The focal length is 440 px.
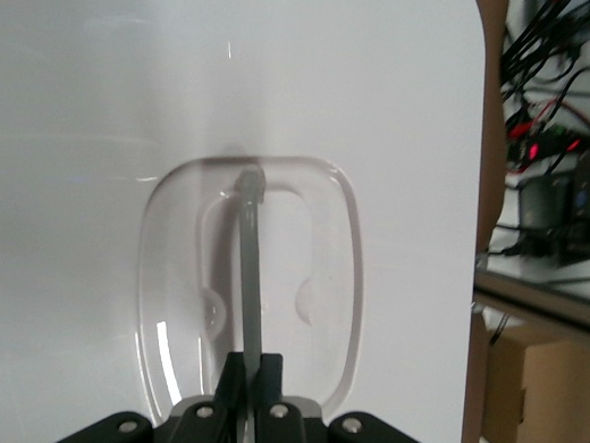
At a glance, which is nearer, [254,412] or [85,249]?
[254,412]

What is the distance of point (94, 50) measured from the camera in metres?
0.16

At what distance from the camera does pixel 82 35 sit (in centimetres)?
16.3

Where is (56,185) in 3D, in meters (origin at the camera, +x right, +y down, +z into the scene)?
(-0.091, -0.014, 0.164)

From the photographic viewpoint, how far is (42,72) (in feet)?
0.53

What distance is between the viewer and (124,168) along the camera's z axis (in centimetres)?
17.0

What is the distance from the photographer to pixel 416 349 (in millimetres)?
225

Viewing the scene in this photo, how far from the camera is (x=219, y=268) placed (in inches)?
7.11

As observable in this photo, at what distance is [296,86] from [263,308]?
0.318 feet

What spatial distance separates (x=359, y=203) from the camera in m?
0.20

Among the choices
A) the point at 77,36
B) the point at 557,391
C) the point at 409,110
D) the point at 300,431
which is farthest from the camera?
the point at 557,391

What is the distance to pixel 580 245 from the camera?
21.33 inches

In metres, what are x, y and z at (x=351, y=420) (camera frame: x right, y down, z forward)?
(0.014, 0.051, 0.111)

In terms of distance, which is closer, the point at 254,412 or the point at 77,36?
the point at 254,412

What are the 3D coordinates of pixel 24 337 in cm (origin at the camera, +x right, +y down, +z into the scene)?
(-10.8, 4.7, 17.1)

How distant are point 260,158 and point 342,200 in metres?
0.04

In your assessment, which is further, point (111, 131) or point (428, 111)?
point (428, 111)

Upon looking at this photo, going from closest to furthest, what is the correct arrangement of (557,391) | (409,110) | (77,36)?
(77,36) → (409,110) → (557,391)

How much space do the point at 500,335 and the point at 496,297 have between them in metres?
0.10

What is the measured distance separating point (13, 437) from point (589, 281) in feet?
2.43

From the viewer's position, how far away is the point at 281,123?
0.19 metres

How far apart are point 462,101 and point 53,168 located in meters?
0.18

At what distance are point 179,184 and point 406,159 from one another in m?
0.10
